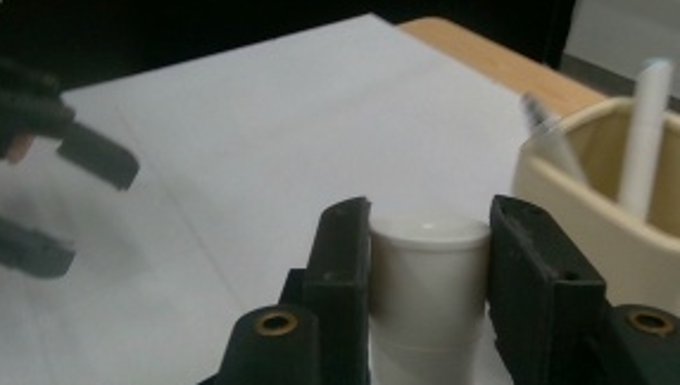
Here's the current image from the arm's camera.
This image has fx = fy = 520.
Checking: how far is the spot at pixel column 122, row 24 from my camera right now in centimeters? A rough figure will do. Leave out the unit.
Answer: 87
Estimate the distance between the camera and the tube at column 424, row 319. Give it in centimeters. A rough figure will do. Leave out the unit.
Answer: 9
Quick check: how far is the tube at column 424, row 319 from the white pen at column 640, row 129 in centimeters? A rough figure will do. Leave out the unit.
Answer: 17
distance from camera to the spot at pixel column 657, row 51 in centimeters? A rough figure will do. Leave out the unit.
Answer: 156
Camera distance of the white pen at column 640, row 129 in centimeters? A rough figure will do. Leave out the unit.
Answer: 21
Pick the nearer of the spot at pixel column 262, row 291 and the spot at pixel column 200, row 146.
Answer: spot at pixel column 262, row 291
